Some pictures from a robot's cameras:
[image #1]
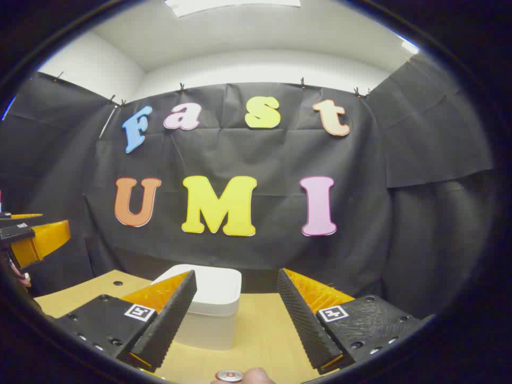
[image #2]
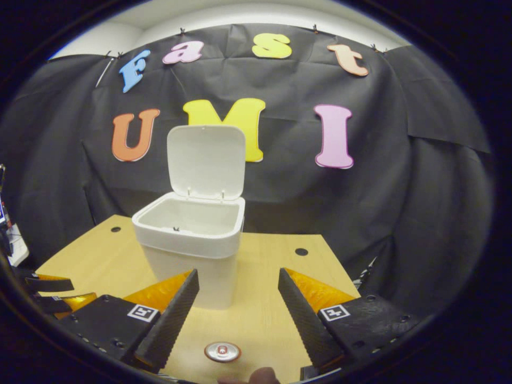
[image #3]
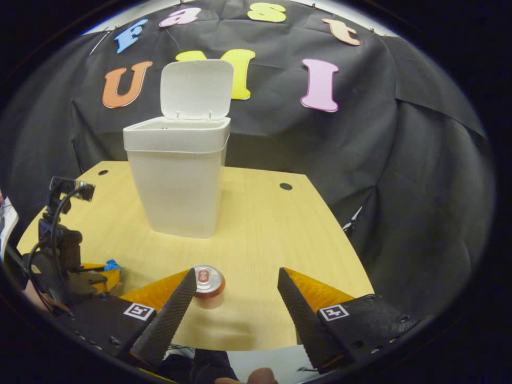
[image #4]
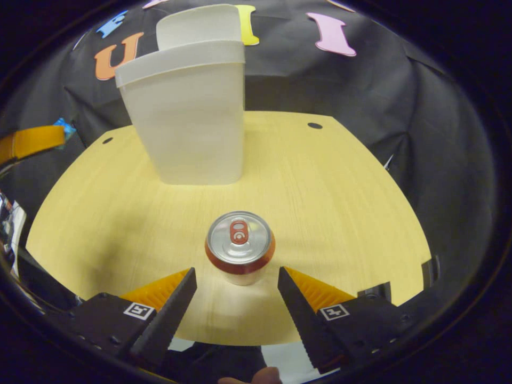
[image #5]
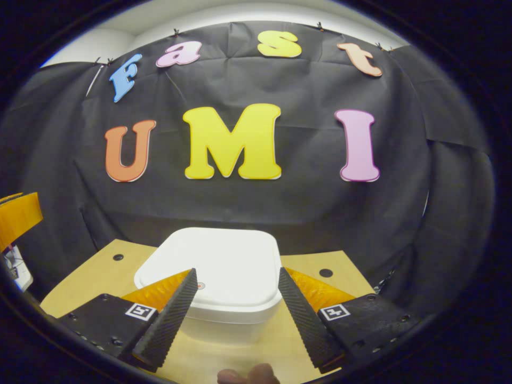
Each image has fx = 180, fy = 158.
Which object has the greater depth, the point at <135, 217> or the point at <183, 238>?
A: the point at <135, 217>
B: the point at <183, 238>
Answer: A
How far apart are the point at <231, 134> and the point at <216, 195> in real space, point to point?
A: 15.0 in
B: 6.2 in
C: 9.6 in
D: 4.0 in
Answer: C
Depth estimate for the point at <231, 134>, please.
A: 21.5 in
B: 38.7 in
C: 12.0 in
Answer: A
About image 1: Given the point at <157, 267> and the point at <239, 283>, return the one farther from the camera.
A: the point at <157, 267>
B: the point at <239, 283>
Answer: A
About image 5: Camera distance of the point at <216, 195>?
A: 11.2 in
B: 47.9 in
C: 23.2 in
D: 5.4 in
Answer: C
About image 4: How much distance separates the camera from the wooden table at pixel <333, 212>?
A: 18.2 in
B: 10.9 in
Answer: B
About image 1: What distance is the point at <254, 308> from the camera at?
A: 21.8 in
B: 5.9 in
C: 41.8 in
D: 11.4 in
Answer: A
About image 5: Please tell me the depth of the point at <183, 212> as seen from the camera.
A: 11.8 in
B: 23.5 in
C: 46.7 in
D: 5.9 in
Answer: B
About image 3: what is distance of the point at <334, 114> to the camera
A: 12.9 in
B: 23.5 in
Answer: B
